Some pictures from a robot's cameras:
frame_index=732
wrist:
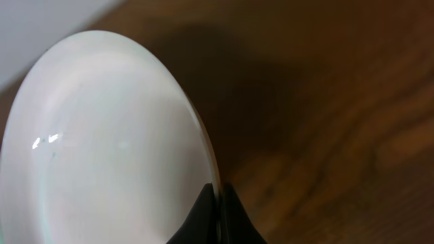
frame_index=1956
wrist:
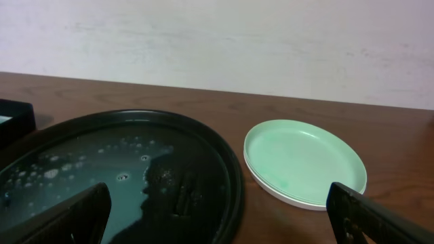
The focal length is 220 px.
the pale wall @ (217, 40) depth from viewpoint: 54.8 cm.
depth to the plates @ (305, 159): 37.4 cm.
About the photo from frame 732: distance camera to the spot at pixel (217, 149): 21.3 cm.
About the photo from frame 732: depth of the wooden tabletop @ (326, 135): 18.7 cm.
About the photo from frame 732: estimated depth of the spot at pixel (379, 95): 18.2 cm.
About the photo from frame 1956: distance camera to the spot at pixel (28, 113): 38.5 cm.
